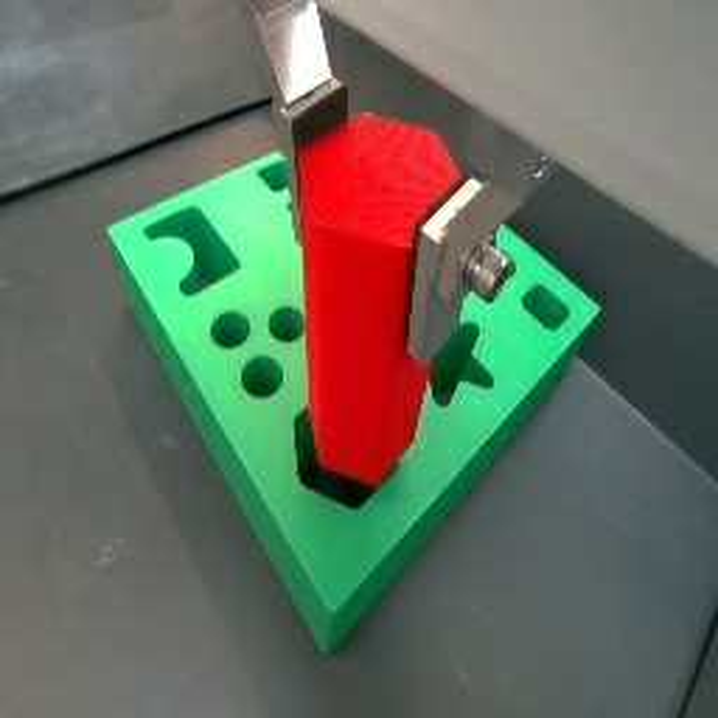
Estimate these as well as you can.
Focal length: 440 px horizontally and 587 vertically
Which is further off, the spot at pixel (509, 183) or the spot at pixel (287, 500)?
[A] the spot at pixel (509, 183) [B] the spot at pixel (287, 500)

[B] the spot at pixel (287, 500)

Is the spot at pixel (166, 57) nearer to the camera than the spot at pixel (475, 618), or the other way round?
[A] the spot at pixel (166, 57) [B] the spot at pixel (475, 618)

[B] the spot at pixel (475, 618)

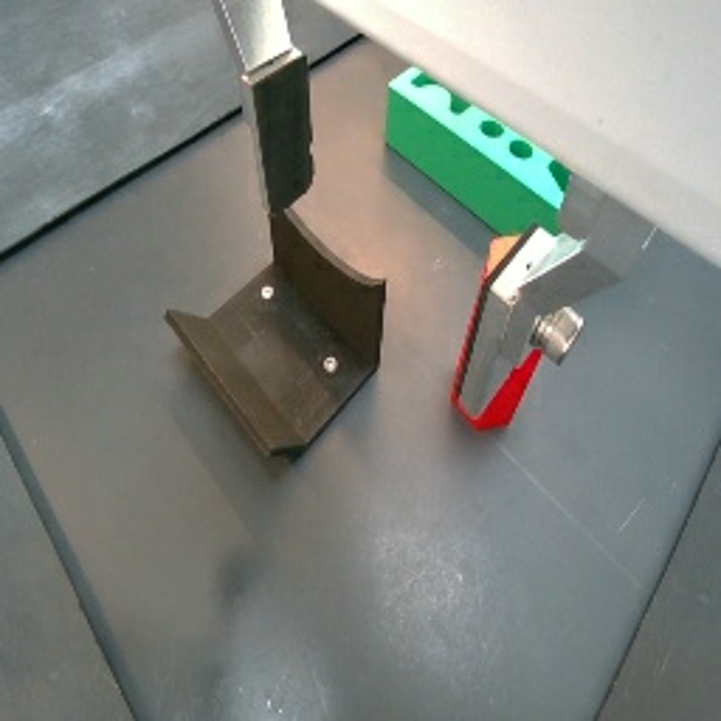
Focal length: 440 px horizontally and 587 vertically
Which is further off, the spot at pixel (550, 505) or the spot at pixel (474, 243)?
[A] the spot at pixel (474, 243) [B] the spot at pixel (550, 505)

[A] the spot at pixel (474, 243)

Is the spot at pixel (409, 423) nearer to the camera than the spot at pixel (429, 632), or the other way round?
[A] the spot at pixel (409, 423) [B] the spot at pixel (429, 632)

[B] the spot at pixel (429, 632)

